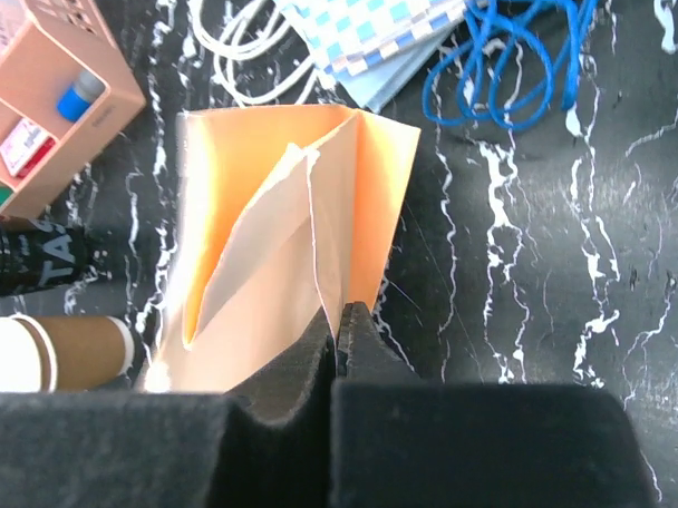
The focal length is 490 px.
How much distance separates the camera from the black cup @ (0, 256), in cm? roughly 42.8 cm
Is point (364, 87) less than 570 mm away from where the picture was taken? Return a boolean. true
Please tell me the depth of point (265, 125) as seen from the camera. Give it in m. roughly 0.166 m
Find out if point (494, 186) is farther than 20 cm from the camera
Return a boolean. true
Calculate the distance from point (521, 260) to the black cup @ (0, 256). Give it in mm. roughly 429 mm
